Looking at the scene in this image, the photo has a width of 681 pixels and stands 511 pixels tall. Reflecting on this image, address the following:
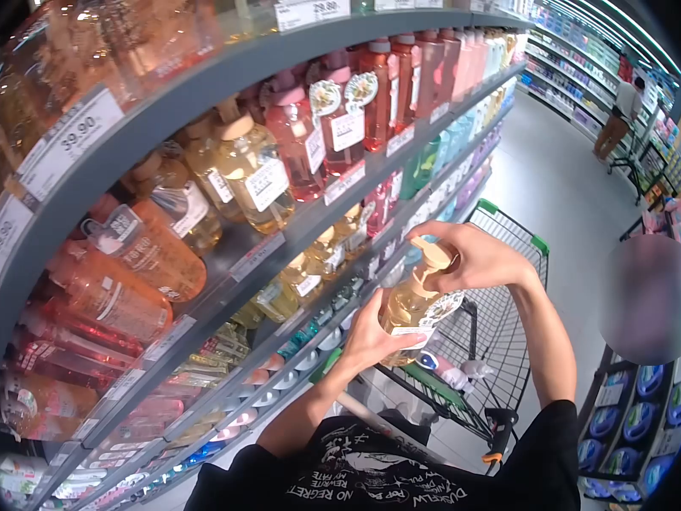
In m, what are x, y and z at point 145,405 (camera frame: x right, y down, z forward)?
(-0.446, 0.348, 0.401)

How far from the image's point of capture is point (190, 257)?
1.135ft

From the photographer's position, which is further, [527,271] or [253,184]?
[253,184]

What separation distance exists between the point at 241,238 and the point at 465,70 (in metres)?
0.701

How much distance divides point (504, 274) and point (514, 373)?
0.603m

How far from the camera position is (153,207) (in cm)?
26.1

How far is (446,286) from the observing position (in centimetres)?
27.6

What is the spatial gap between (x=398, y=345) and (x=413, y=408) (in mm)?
1147

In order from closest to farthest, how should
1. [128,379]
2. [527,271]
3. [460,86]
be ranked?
[527,271], [128,379], [460,86]

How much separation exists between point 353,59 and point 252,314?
607 mm

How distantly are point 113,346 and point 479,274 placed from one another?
0.587 metres

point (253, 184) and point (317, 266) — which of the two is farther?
point (317, 266)

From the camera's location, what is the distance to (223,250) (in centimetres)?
43.3

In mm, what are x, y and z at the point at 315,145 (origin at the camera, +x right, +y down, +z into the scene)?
(-35, -162, 360)

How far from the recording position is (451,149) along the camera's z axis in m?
0.822

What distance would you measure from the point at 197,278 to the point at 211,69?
0.313 meters

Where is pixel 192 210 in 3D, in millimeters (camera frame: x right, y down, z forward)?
(-215, -67, 336)

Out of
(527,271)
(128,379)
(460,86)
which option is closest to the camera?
(527,271)

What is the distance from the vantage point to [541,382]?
0.244m

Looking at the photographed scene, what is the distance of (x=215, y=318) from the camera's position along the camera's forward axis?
14.58 inches

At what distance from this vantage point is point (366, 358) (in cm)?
35.0

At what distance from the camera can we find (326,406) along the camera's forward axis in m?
0.346
